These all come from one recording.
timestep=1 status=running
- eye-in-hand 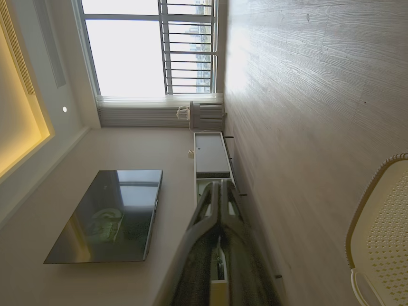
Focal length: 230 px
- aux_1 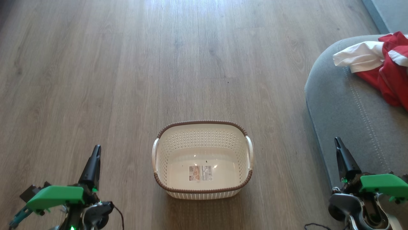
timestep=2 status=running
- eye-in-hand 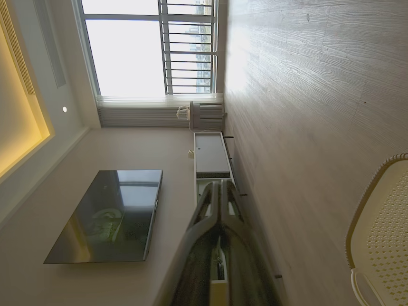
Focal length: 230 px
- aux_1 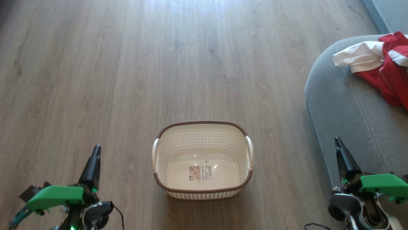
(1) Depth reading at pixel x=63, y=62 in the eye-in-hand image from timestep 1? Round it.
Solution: 3.7 meters
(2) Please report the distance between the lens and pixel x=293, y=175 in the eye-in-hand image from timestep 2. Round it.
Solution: 1.2 meters
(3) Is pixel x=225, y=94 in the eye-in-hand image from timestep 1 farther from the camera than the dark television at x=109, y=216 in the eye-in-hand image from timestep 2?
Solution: yes
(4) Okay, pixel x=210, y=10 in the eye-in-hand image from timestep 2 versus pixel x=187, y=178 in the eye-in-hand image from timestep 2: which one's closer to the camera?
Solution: pixel x=187, y=178 in the eye-in-hand image from timestep 2
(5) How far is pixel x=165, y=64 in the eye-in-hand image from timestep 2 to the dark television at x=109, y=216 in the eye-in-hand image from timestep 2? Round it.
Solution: 2.6 meters
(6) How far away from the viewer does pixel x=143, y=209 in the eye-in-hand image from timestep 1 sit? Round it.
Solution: 2.3 meters
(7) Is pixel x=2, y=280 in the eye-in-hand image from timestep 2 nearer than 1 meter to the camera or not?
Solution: no
